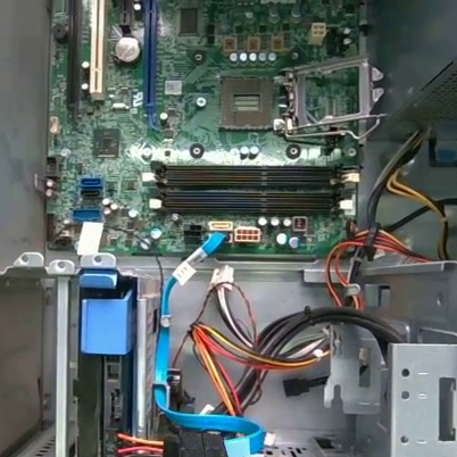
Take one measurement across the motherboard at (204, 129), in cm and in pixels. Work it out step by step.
Real size ~ 24.2 cm
Endpoints: (50, 129), (357, 129)
Size in pixels = 357 - 50 = 307 px
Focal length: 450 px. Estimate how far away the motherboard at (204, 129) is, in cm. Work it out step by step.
Depth = focal length * real size / size in pixels = 450 * 24.2 / 307 = 35.5 cm
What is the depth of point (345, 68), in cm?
35.0
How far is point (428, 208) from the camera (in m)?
0.354
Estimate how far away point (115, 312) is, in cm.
21.8
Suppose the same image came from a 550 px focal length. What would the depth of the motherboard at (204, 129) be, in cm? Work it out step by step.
Depth = focal length * real size / size in pixels = 550 * 24.2 / 307 = 43.4 cm
